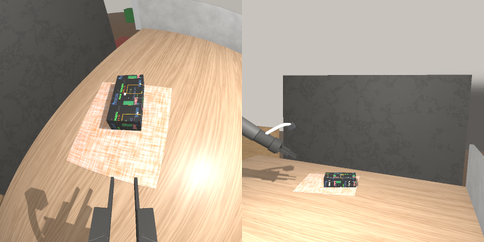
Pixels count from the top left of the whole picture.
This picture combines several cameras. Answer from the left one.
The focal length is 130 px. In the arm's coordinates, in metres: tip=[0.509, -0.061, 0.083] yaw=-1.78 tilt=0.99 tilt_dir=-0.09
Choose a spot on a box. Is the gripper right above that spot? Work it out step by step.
Box: at (127, 103)
Where the gripper would land if lowered vertically: (136, 184)
Offset right in the picture ≈ -0.014 m
Offset up in the picture ≈ 0.180 m
Picture right, in the arm's axes = (cos(yaw), sin(yaw)) = (cos(-1.78), sin(-1.78)) = (-0.208, -0.978)
Picture up, in the arm's axes = (-sin(yaw), cos(yaw)) = (0.978, -0.208)
Move = offset right · picture right + offset up · picture up = -0.014 · (-0.208, -0.978) + 0.180 · (0.978, -0.208) = (0.179, -0.024) m
Goal = tip + move = (0.509, -0.061) + (0.179, -0.024) = (0.688, -0.085) m
Distance to move = √(0.179² + (-0.024)²) = 0.181 m
Lined up (within 0.02 m)? 0.181 ≥ 0.02, so no
